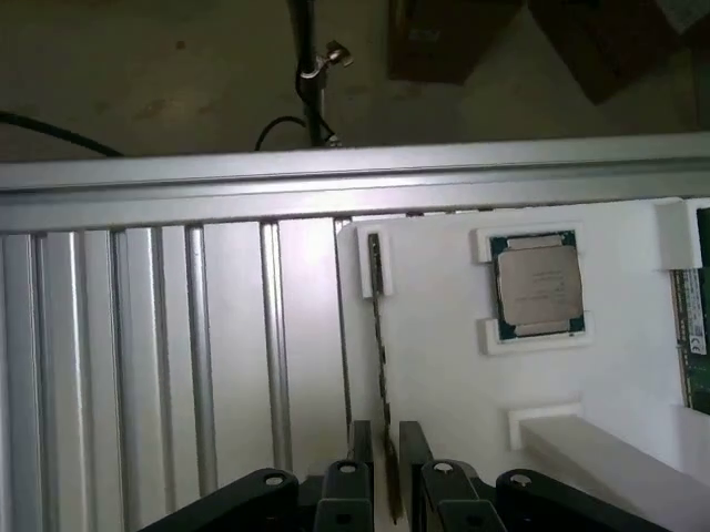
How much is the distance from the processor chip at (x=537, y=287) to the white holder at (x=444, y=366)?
about 6.2 cm
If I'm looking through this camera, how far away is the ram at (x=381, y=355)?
about 21.5 cm
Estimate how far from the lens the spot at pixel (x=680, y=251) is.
about 22.3 cm
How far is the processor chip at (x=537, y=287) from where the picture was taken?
about 22.1 cm
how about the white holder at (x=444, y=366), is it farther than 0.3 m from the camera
no
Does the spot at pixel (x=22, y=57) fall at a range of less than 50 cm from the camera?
no
